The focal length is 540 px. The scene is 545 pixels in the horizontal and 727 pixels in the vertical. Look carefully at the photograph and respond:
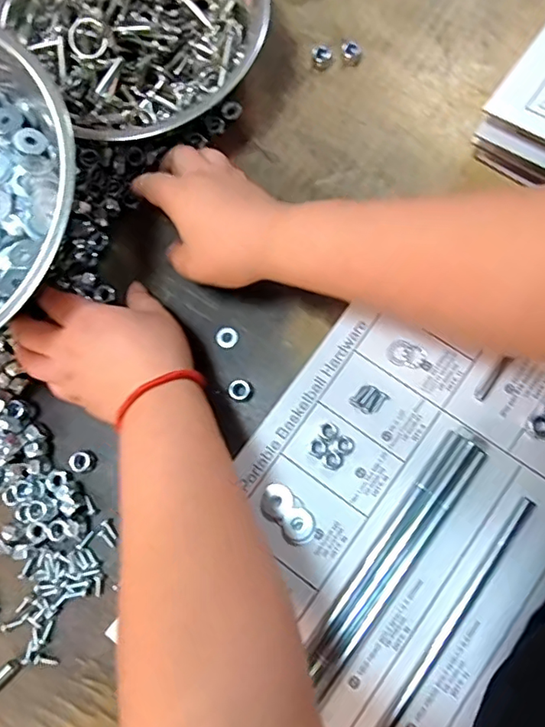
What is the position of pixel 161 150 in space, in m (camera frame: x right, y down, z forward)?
(-0.092, -0.177, 0.447)

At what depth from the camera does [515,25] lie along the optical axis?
449 mm

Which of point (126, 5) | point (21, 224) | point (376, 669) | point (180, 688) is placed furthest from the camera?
point (126, 5)

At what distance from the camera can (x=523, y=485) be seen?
367 millimetres

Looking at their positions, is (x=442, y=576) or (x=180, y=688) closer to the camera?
(x=180, y=688)

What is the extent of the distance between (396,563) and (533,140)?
1.020 ft

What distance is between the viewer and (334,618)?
1.196 feet

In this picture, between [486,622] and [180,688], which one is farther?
[486,622]

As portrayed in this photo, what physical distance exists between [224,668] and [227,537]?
61 mm

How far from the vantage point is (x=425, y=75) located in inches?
17.67

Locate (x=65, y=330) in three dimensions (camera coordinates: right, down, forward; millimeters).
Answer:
(-142, -23, 370)

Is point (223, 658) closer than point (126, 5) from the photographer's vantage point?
Yes

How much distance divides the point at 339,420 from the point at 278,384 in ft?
0.17

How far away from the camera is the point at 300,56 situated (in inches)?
18.15

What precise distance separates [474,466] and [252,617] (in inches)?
7.44

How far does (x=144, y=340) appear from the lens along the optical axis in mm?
347

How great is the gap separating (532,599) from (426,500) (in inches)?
3.57

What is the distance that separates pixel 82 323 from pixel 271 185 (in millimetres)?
190

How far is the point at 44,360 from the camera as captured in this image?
378 millimetres

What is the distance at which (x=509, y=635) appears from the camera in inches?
13.75

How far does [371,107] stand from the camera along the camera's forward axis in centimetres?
44.6

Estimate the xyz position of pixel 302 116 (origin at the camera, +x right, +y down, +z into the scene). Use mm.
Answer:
(25, -208, 449)

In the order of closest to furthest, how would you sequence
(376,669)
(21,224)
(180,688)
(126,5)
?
(180,688) < (376,669) < (21,224) < (126,5)
